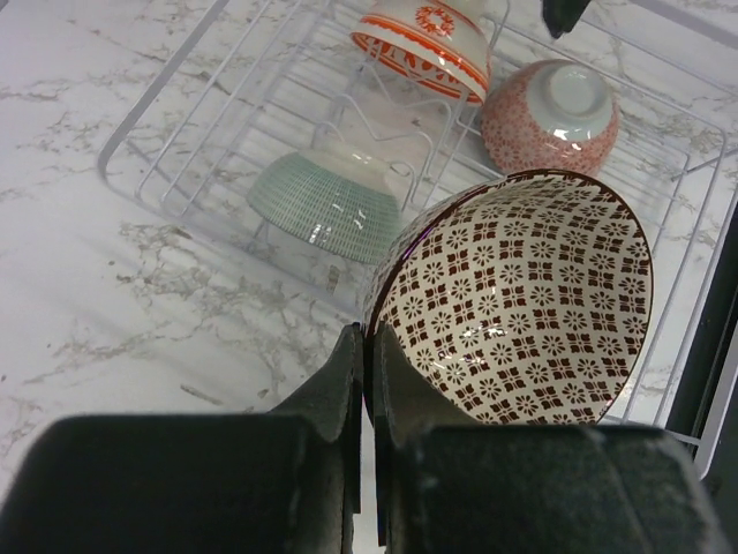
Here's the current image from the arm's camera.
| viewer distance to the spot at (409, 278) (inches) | 7.2 |
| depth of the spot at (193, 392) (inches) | 14.0 |
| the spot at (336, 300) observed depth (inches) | 14.8 |
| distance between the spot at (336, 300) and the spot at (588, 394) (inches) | 9.0 |
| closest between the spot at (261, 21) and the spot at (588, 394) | spot at (588, 394) |
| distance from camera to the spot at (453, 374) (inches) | 7.7 |
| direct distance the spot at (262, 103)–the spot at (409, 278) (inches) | 12.0 |
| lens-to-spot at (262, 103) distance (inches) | 16.3 |
